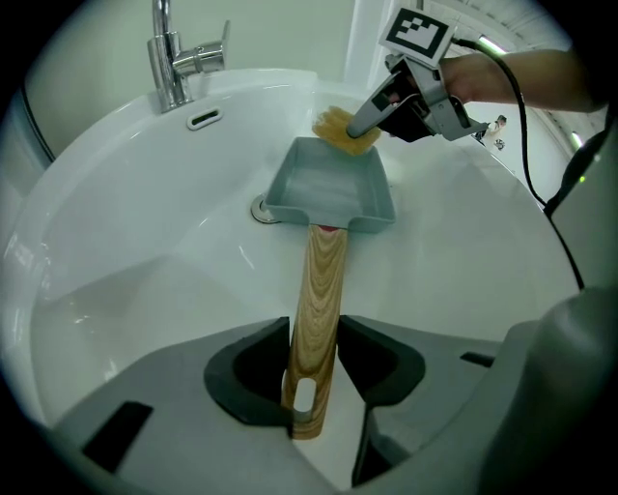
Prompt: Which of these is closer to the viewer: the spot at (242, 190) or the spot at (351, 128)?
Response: the spot at (351, 128)

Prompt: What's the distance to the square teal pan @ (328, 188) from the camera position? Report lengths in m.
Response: Looks like 0.227 m.

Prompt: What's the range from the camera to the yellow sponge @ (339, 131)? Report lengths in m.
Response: Roughly 0.190 m.

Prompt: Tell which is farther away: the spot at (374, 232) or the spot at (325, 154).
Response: The more distant is the spot at (325, 154).

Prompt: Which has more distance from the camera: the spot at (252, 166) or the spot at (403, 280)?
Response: The spot at (252, 166) is farther.

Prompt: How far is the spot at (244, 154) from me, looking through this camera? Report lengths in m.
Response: Its depth is about 0.201 m.

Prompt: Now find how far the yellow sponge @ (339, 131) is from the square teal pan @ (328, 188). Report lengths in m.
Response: Somewhere around 0.091 m.

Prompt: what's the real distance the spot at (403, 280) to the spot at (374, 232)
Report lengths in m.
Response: The distance is about 0.071 m.

